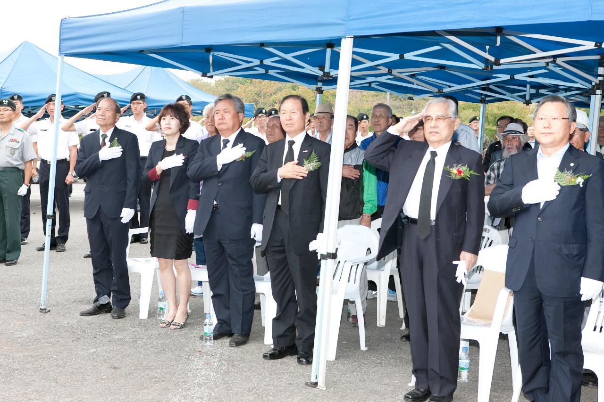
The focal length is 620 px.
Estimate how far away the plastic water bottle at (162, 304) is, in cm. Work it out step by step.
Opposite edges: (161, 290), (161, 321)
Real span ≈ 29.1 cm
Span in the image = 321 - 290 = 31 px
Distance = focal length * real span / span in the image = 620 * 29.1 / 31 = 582.0 cm
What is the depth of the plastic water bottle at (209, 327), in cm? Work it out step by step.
Opposite edges: (208, 313), (207, 345)
Real span ≈ 26.6 cm
Span in the image = sqrt((208 - 207)^2 + (345 - 313)^2) = 32 px
Distance = focal length * real span / span in the image = 620 * 26.6 / 32 = 515.4 cm
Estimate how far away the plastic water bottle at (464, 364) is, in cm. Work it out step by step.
Opposite edges: (465, 346), (463, 382)
Real span ≈ 26.2 cm
Span in the image = sqrt((465 - 463)^2 + (382 - 346)^2) = 36 px
Distance = focal length * real span / span in the image = 620 * 26.2 / 36 = 451.2 cm
